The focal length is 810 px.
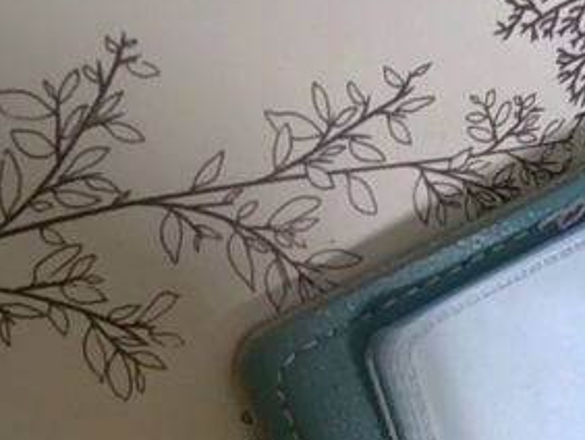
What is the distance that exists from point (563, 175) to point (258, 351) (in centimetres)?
4.4

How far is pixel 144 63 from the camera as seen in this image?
0.078 metres

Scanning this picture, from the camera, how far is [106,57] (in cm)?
7.7

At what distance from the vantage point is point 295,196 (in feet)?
0.285

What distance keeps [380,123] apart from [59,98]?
0.113 ft

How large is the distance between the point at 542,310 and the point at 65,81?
2.26 inches

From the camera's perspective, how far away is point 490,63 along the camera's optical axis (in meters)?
0.094

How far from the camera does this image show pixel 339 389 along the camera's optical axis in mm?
87

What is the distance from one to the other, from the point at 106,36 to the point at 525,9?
0.160 ft

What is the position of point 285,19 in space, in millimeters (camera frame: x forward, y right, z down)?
(83, -1, -20)

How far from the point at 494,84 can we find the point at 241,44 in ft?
0.103

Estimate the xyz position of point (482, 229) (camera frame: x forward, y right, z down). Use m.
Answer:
(0.093, 0.022, 0.001)

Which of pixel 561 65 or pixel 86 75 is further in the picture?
pixel 561 65

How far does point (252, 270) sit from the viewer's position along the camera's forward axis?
8.6cm

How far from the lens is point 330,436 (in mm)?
88

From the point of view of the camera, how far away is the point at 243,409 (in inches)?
3.47

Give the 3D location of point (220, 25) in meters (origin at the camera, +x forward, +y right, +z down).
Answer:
(0.081, -0.007, -0.019)

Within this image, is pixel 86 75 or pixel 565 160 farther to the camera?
pixel 565 160

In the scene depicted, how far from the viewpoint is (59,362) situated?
7.9cm
